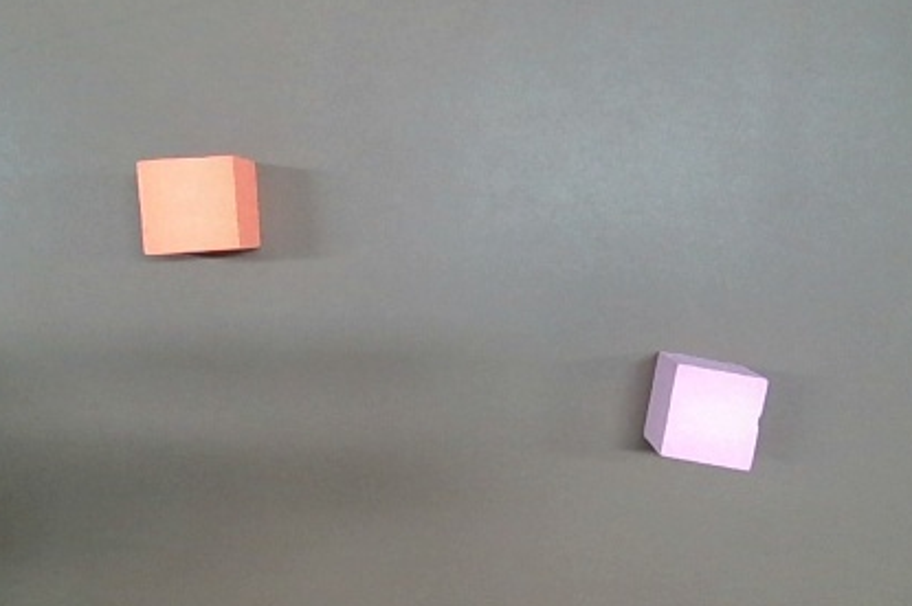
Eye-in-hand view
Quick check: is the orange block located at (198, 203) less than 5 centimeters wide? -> no
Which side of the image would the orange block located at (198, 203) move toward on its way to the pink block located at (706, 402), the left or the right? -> right
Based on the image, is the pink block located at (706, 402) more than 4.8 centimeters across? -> yes
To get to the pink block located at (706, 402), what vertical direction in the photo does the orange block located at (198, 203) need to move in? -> down
